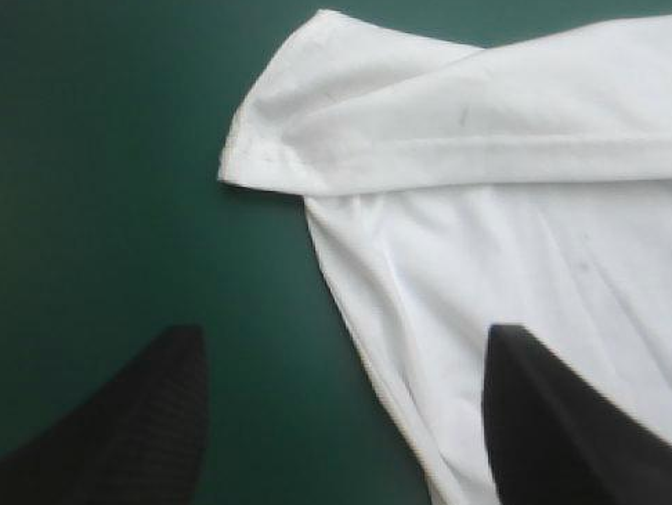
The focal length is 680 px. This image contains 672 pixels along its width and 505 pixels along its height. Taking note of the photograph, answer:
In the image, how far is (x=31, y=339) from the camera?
326mm

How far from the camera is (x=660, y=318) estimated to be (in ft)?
1.04

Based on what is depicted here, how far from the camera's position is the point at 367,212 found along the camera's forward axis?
1.073ft

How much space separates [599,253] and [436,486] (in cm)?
12.9

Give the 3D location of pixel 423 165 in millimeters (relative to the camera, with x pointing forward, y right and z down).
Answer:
(326, 42, -42)

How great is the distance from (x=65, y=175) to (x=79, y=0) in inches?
3.79

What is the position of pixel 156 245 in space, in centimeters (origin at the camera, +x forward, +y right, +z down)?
(33.3, -8.6, -0.4)

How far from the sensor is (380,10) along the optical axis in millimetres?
353

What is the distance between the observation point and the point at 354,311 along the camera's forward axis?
319mm

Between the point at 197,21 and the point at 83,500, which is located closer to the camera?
the point at 83,500

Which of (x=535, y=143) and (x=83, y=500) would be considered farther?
(x=535, y=143)

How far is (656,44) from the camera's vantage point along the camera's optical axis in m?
0.34

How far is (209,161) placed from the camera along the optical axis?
34.0 centimetres

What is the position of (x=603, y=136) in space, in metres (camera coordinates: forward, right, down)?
(0.324, 0.128, -0.056)

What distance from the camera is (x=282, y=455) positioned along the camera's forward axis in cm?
31.5

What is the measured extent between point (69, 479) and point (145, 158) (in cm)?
28.4

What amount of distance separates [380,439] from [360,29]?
0.20 m

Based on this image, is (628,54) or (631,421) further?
(628,54)

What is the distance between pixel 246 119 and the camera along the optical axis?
0.34 meters

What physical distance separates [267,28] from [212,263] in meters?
0.13
